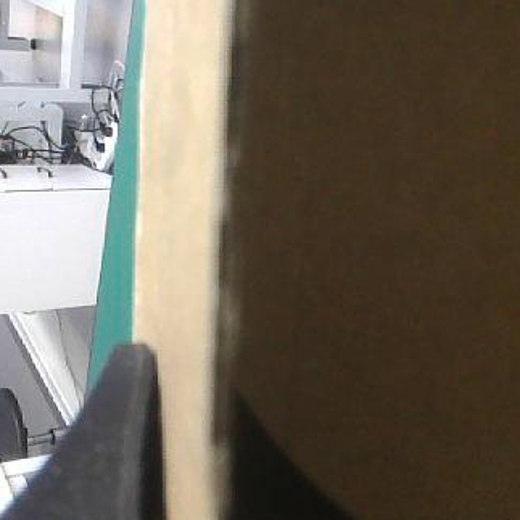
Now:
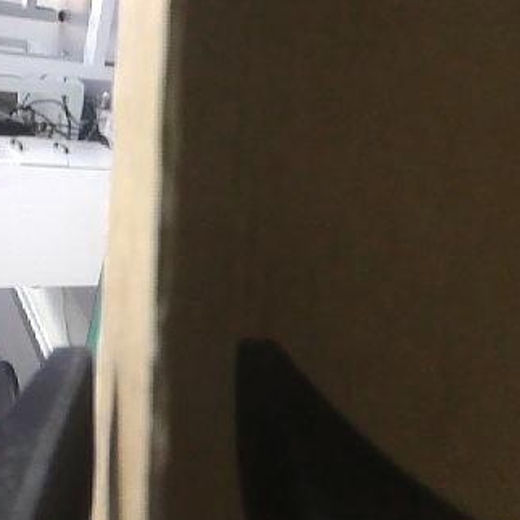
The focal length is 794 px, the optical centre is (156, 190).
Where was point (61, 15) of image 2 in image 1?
[34, 43]
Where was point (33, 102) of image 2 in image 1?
[12, 130]
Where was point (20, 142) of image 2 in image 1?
[2, 170]
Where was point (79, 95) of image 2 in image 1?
[58, 119]
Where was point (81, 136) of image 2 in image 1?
[63, 159]
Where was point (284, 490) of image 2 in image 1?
on the gripper
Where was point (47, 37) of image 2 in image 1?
[21, 66]
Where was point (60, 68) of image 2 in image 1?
[36, 94]
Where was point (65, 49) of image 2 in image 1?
[39, 75]
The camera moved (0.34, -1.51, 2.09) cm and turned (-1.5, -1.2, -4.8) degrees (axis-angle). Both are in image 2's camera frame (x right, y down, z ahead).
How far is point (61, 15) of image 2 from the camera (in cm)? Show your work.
Same point in image 1: (34, 43)
Lens distortion: small
With the camera's turn undone = (34, 43) rotated by (1.5, 1.2, 4.8) degrees = (64, 13)
Parallax in x = 64 - 61 = 3 px, too small to triangulate
Estimated depth: about 301.2 cm
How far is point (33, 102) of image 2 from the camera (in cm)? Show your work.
Same point in image 1: (12, 130)
Lens distortion: small
With the camera's turn undone = (12, 130) rotated by (1.5, 1.2, 4.8) degrees = (35, 98)
Parallax in y = 98 - 102 = -4 px, too small to triangulate
Estimated depth: about 281.9 cm
